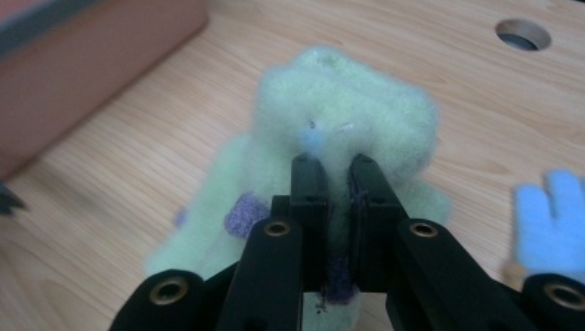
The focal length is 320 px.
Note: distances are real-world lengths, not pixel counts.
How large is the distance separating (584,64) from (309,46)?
245 millimetres

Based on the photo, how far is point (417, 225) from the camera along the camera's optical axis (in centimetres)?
7.1

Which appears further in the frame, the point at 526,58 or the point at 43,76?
the point at 526,58

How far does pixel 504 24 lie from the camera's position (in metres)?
0.312

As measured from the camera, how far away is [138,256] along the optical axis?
0.198 meters

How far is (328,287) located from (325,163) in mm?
35

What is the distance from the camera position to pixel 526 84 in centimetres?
26.5

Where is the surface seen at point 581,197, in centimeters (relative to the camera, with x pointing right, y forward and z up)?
(18.6, 20.1, -2.0)

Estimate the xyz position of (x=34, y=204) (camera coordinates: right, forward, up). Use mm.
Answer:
(-173, 218, -26)

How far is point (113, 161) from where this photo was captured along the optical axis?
0.771 feet

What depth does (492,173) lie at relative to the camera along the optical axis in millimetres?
221

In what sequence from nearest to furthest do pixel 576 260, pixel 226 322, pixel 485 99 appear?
1. pixel 226 322
2. pixel 576 260
3. pixel 485 99

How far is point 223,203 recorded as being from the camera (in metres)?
0.194

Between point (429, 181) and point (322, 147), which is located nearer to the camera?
point (322, 147)

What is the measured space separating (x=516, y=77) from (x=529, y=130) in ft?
0.195

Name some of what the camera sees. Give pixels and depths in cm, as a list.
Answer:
- fuzzy green mitten (341, 113): 9.8 cm

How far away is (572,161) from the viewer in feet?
0.734

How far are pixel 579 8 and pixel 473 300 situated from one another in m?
0.421
